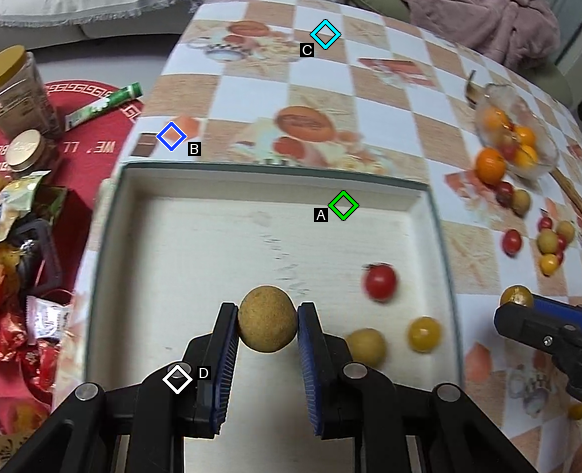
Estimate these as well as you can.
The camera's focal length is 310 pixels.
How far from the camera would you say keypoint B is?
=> Approximately 8.8in.
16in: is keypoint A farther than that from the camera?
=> No.
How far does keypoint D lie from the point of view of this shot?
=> The camera is 2.8in from keypoint D.
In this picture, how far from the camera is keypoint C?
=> Close to 12.9in.
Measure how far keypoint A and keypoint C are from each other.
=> Roughly 10.1in.
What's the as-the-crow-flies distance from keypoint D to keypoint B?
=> Just about 8.0in.
